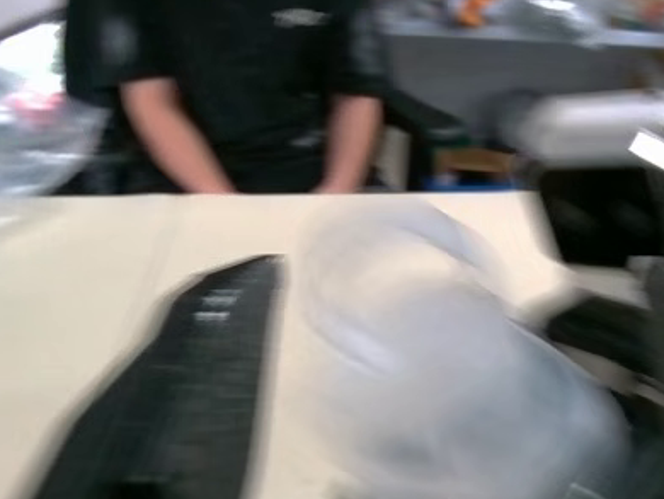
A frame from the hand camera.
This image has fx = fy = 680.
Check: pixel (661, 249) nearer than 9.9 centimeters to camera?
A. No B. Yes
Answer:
A.
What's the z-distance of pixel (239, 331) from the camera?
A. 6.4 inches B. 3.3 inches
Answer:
B.
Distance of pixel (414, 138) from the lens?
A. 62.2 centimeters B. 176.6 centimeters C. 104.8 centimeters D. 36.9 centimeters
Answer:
C.
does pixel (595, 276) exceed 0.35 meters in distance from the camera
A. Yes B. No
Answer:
B.
